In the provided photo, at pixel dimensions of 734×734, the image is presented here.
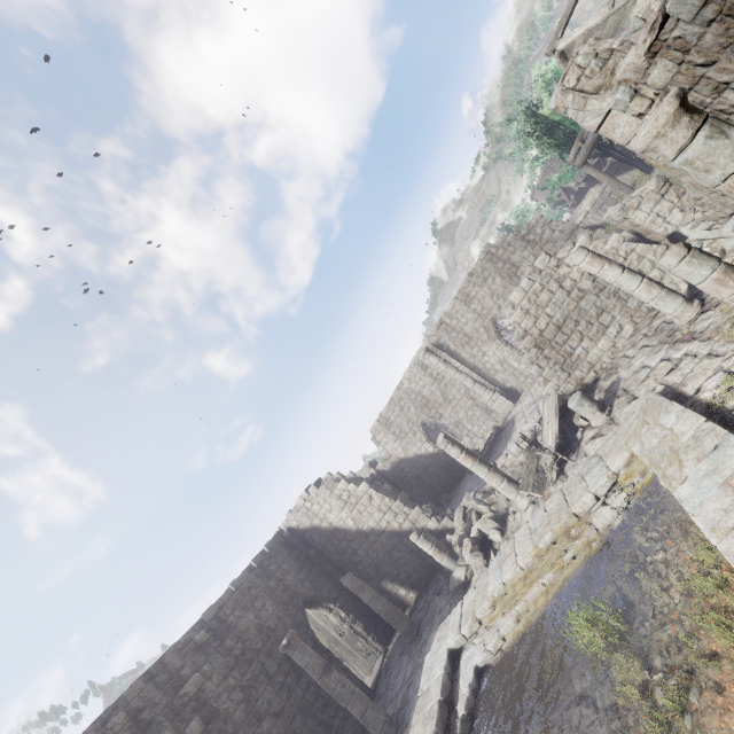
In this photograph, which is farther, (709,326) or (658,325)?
(658,325)

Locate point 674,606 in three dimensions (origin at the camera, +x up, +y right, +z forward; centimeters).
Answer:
(-339, 437, 520)

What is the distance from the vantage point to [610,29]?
14.5 meters

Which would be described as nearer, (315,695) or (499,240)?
(315,695)

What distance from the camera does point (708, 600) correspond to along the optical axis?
471 cm

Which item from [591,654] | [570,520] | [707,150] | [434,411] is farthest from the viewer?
[434,411]

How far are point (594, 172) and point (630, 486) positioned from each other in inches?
770

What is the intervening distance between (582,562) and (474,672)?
4109mm

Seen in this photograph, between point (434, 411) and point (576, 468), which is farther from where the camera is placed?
point (434, 411)

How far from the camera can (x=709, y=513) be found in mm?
4941

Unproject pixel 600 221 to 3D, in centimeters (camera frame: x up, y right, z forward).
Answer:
(1269, 2041, 3209)

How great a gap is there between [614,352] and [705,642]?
398 inches

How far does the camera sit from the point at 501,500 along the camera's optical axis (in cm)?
1334

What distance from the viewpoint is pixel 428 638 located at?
12305 millimetres

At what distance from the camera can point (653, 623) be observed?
17.7 feet

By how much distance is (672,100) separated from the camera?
3.67 m

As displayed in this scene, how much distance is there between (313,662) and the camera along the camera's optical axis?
35.6 ft

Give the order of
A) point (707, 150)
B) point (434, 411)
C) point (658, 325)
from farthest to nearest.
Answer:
point (434, 411) > point (658, 325) > point (707, 150)

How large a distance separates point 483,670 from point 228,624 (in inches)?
370

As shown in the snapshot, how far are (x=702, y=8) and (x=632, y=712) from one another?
31.8 feet

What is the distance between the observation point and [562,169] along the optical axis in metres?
29.8

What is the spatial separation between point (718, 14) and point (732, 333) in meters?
5.53

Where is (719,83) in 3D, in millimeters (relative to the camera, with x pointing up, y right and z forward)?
(4641, 5766, 6000)
